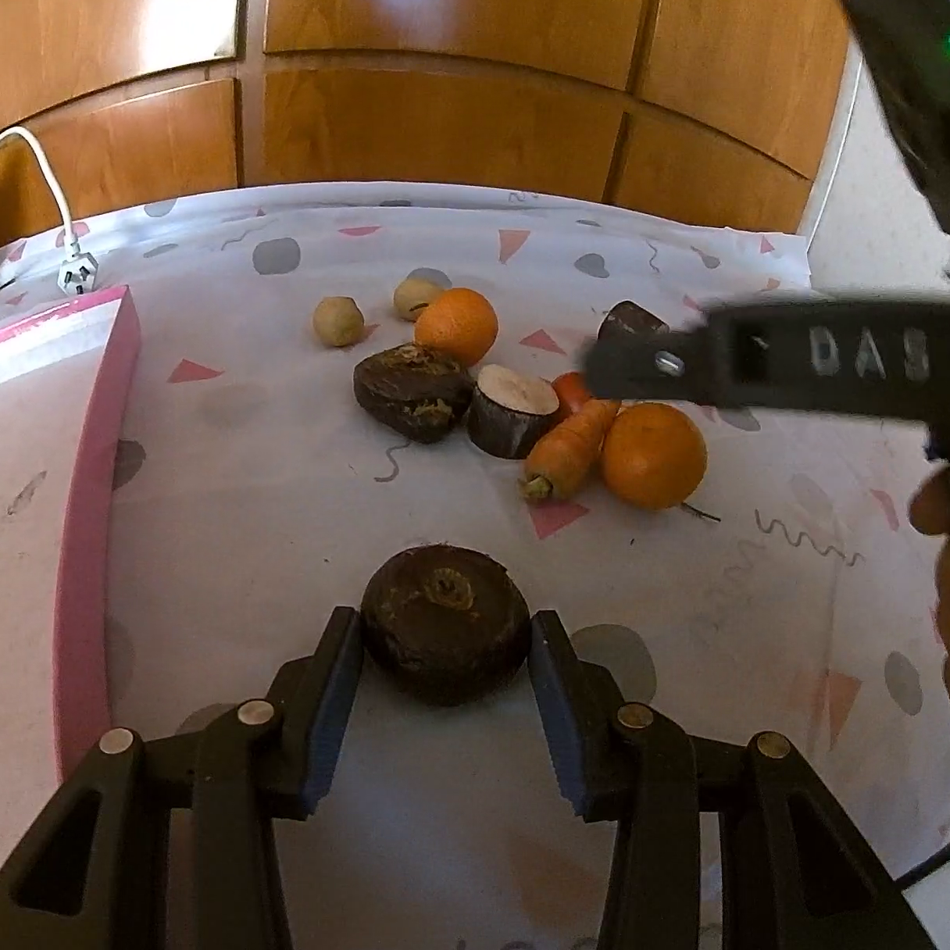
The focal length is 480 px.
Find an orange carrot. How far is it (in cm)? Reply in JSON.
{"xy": [557, 468], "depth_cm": 15.9}
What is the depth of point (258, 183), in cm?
34.8
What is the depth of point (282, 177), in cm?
35.2
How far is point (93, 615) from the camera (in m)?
0.101
